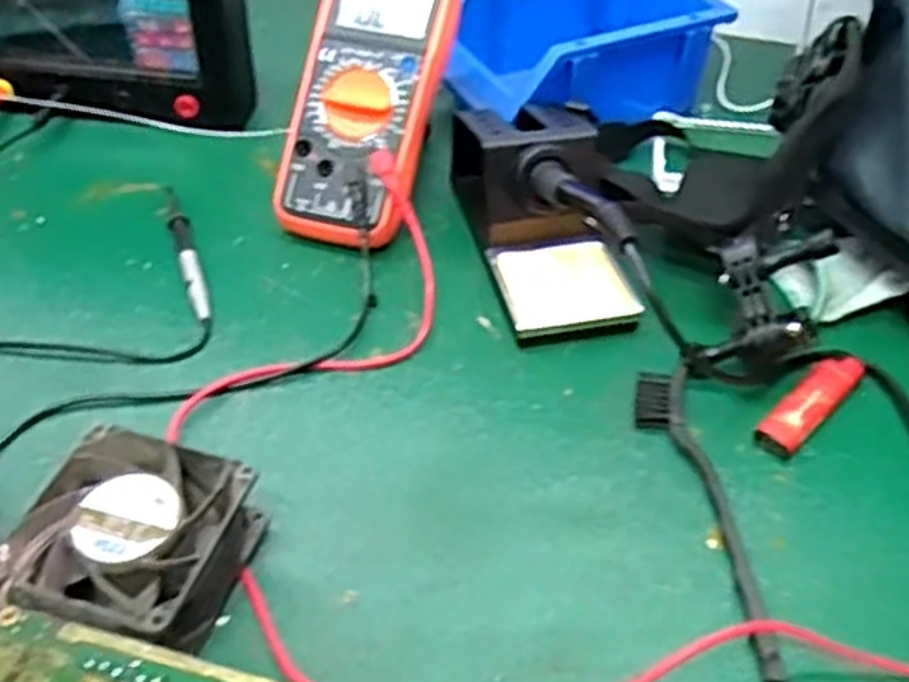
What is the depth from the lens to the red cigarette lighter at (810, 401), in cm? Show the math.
Edges: (852, 357), (767, 449)
True span parallel to the image plane ≈ 6.3 cm
Span in the image = √((852 − 767)² + (449 − 357)²) = 125 px
Focal length ≈ 970 px
Depth = focal length × true span ÷ span in the image = 970 × 6.3 ÷ 125 = 48.9 cm
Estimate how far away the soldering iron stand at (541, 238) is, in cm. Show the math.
Edges: (527, 106), (588, 333)
True span parallel to the image plane ≈ 13.4 cm
Span in the image = √((588 − 527)² + (333 − 106)²) = 235 px
Depth = focal length × true span ÷ span in the image = 970 × 13.4 ÷ 235 = 55.3 cm
